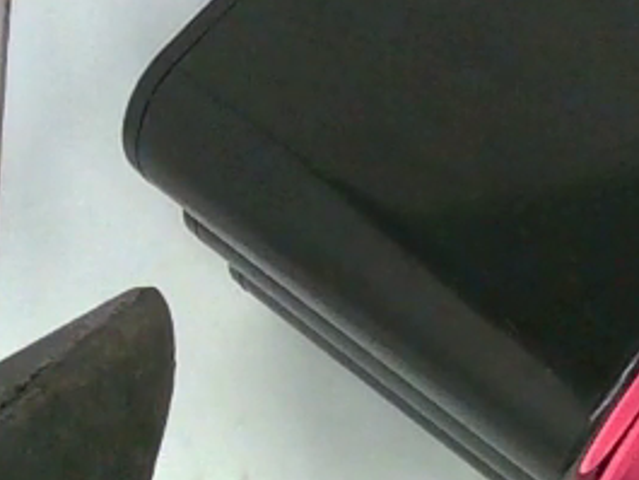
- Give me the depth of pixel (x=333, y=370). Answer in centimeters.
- I'd estimate 49.7 cm.
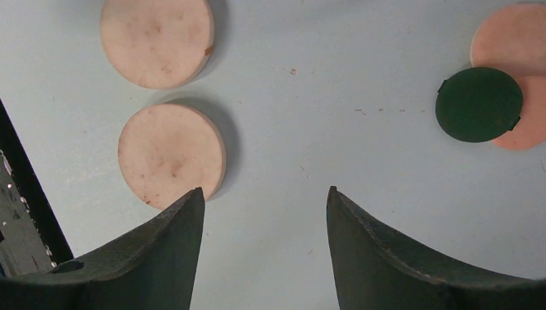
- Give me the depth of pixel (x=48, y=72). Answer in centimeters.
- I'd estimate 29.8 cm.
